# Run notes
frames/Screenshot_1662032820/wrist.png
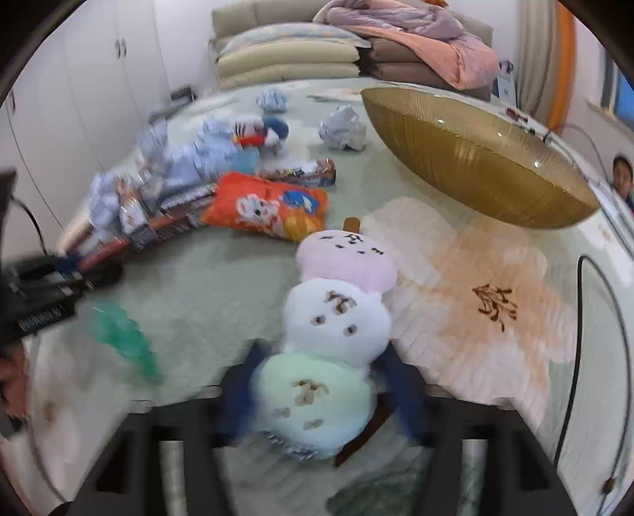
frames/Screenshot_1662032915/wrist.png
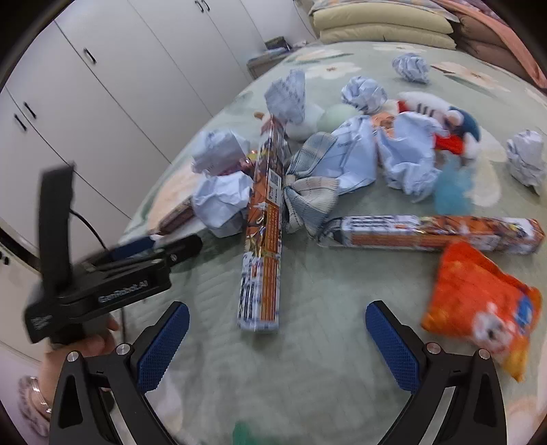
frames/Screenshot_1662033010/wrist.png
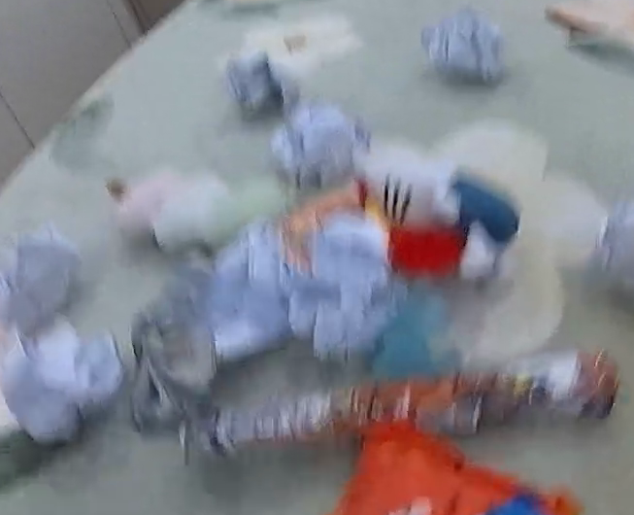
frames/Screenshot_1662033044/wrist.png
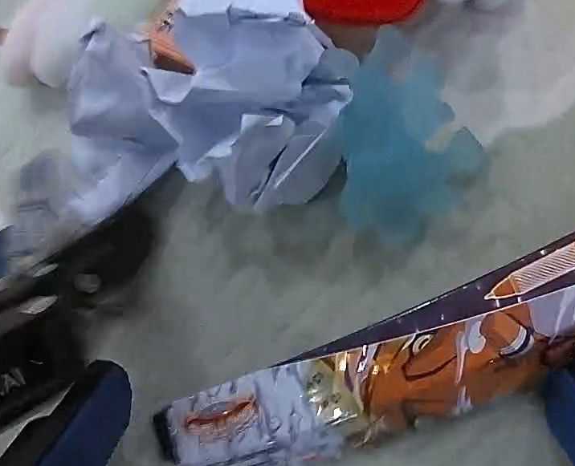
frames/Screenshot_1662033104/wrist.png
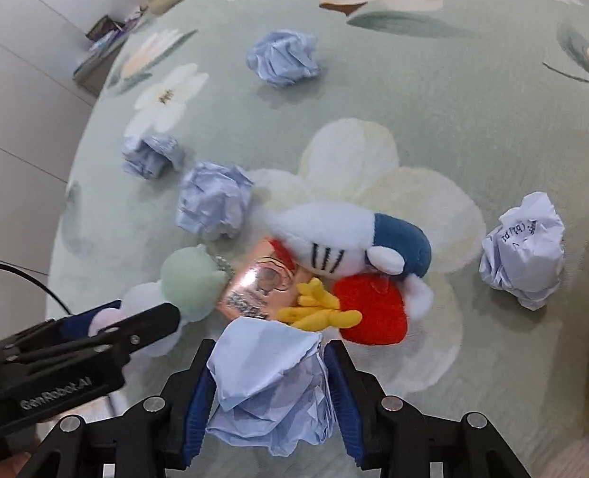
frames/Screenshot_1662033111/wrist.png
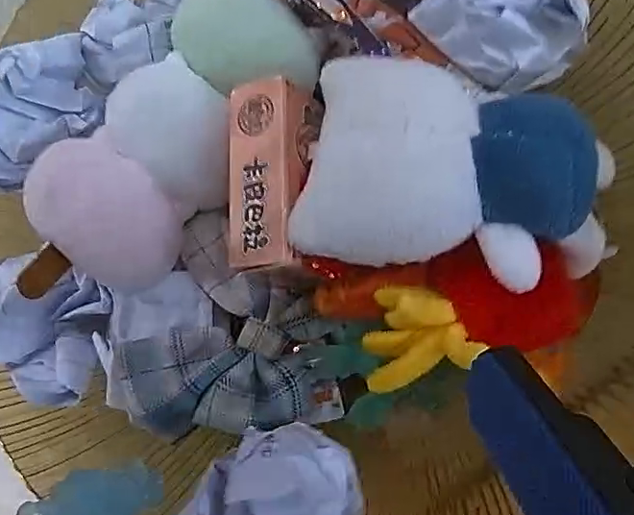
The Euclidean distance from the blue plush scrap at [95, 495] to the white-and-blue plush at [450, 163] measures 15.4cm.
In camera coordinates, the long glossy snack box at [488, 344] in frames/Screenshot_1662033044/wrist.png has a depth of 9.2cm.
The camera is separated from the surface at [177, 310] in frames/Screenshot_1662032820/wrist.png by 14.2cm.
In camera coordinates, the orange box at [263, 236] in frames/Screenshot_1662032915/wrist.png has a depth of 12.0cm.
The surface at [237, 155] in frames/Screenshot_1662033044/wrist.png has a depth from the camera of 11.0cm.
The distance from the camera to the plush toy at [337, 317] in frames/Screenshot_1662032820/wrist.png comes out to 10.0cm.
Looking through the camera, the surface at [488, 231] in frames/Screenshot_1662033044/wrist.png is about 11.4cm away.
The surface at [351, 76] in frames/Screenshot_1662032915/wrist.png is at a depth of 27.6cm.
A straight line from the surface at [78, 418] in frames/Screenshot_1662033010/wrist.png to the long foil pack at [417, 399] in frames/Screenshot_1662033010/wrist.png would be 15.6cm long.
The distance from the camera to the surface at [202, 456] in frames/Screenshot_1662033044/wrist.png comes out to 11.8cm.
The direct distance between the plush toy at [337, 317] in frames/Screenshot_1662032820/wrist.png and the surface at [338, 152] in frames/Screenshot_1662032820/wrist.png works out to 22.5cm.
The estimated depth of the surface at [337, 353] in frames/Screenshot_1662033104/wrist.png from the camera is 9.9cm.
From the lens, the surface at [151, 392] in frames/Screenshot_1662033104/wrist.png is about 19.0cm away.
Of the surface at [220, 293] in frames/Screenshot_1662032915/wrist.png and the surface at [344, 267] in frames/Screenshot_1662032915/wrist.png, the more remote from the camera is the surface at [220, 293] in frames/Screenshot_1662032915/wrist.png.
